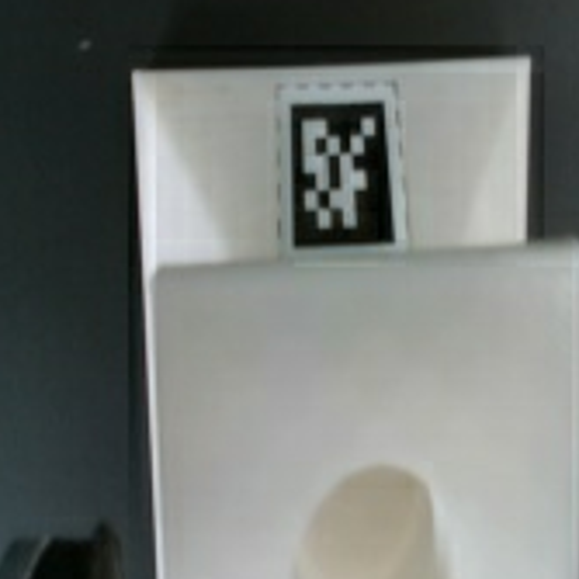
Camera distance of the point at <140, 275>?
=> about 13.2 cm
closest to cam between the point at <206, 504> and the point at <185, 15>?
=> the point at <206, 504>
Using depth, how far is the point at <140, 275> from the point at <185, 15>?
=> about 3.6 cm
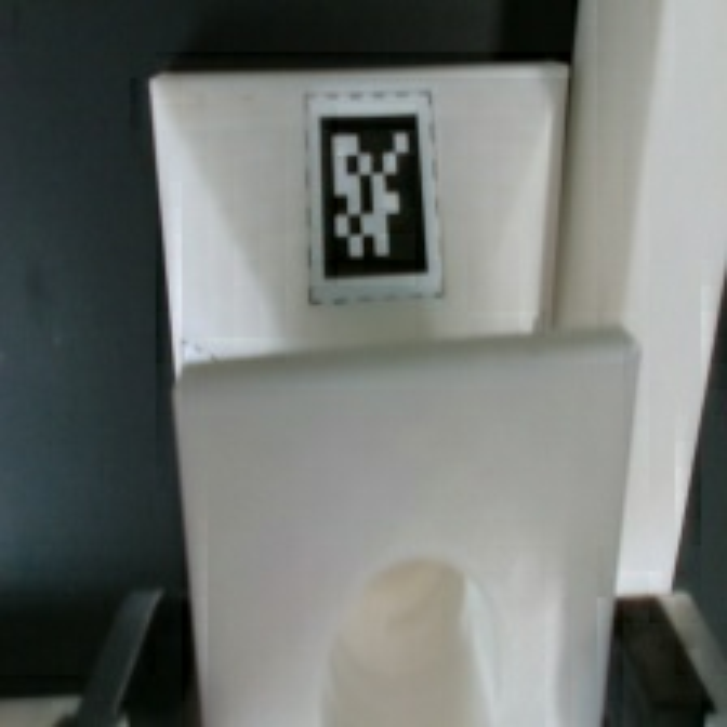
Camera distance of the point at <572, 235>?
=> about 11.4 cm
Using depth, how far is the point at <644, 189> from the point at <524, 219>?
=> about 2.7 cm
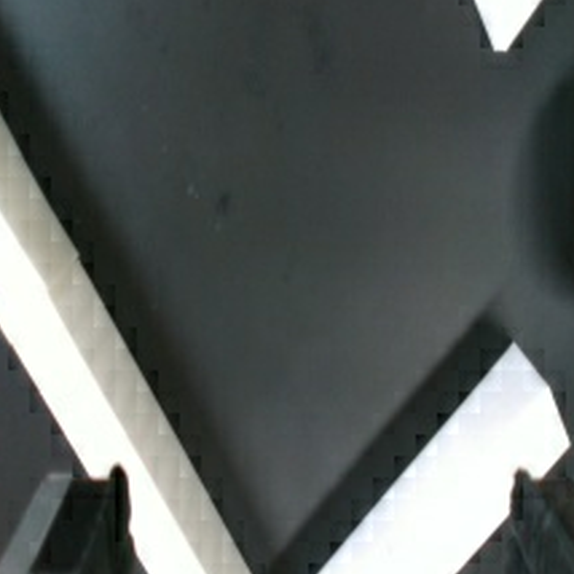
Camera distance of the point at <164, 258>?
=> about 19.9 cm
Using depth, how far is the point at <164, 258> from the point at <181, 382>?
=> about 3.6 cm
